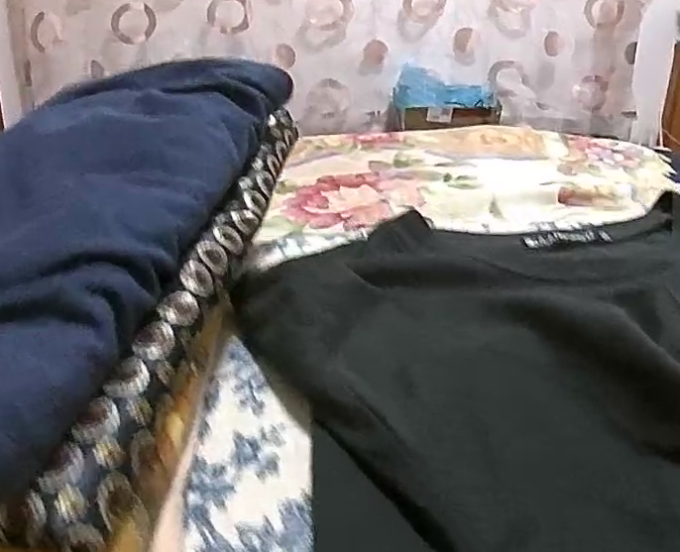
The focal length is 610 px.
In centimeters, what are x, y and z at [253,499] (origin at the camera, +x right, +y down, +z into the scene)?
(-3.5, 8.1, 21.5)

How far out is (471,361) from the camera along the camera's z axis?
0.857ft

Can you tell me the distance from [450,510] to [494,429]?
0.047 meters

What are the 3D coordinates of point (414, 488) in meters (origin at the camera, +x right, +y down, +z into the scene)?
(0.024, 0.072, 0.199)

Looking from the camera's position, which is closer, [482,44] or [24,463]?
[24,463]

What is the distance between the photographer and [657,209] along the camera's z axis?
1.322 feet

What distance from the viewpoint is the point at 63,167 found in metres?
0.252

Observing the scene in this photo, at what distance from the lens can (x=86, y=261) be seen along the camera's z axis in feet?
0.644

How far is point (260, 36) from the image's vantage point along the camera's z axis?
6.376 ft

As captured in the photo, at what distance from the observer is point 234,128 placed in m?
0.292

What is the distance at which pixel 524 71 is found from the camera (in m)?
2.017

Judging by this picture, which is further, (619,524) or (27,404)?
(619,524)

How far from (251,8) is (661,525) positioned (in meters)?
2.030

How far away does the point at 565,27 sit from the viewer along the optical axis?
192.7 centimetres

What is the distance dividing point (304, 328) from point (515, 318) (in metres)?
0.102

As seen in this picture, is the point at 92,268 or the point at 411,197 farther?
the point at 411,197

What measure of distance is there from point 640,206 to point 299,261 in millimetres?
1008
